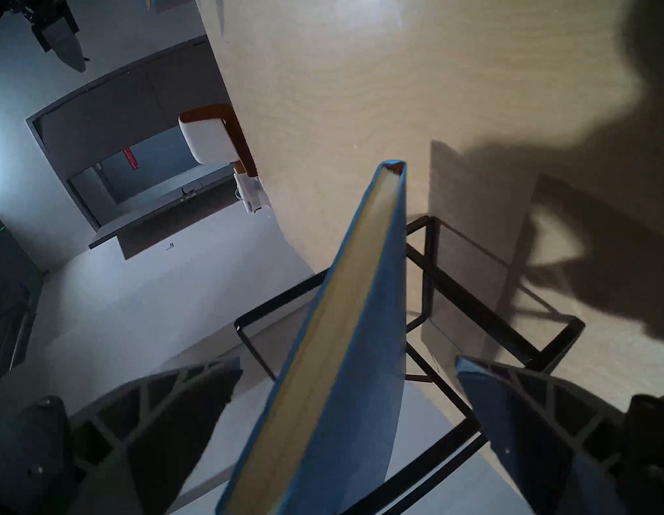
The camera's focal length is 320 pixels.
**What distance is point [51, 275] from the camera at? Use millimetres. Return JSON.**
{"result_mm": 3345}

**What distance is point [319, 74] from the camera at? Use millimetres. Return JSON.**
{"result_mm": 245}

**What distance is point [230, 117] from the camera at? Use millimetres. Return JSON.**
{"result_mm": 2131}

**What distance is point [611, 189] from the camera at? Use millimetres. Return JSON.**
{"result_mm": 98}

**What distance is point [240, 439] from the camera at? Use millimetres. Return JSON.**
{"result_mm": 1414}

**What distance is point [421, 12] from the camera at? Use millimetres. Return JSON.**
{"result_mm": 135}

